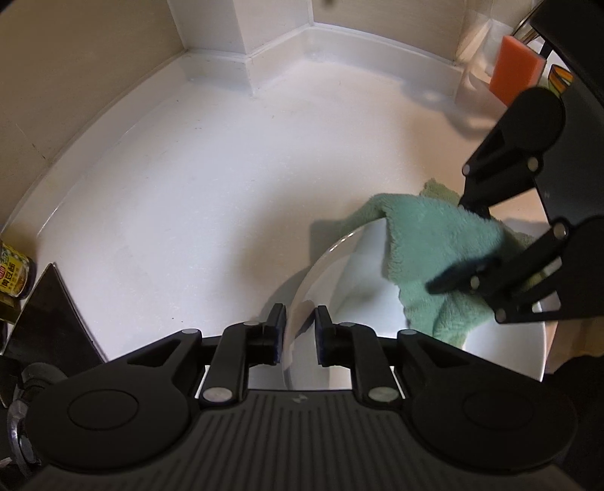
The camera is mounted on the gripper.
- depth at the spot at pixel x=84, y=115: 0.281m
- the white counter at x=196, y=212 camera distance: 0.259m
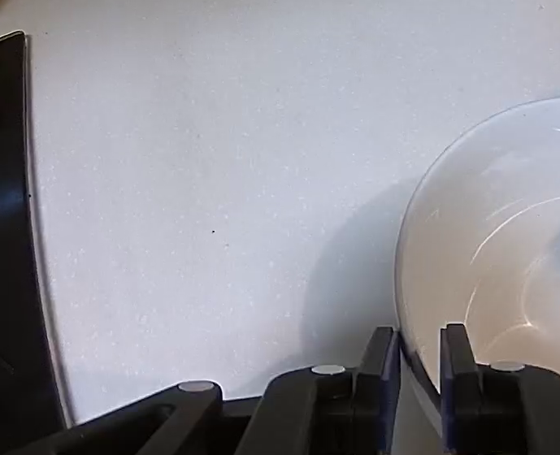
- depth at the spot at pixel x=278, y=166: 0.295m
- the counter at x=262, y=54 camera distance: 0.345m
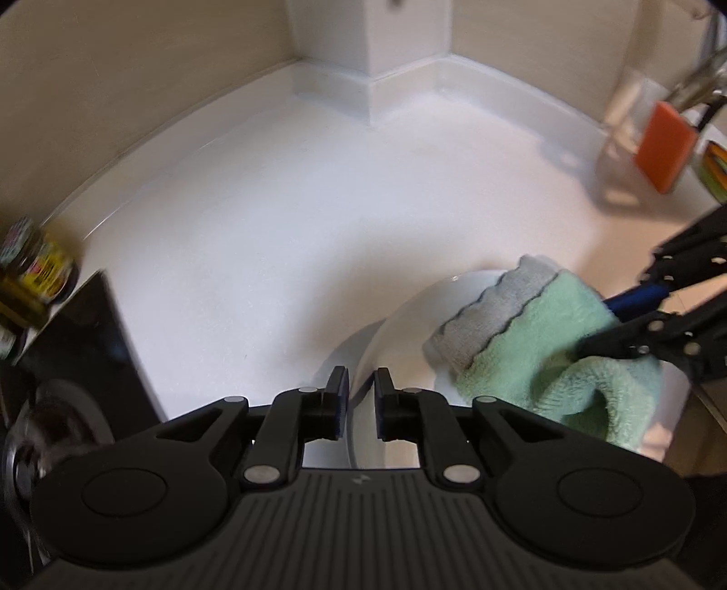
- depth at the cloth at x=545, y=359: 0.183m
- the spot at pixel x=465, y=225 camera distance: 0.314m
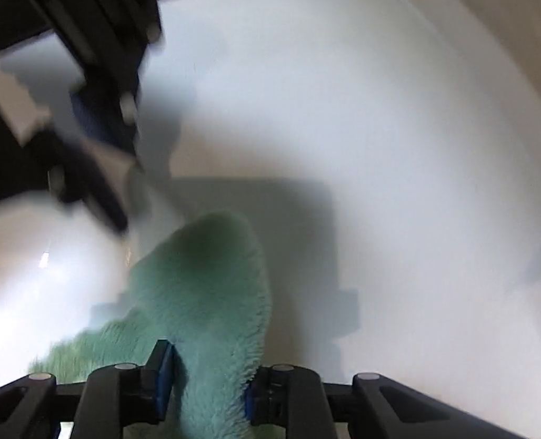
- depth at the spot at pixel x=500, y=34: 0.292m
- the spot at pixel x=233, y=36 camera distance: 0.251m
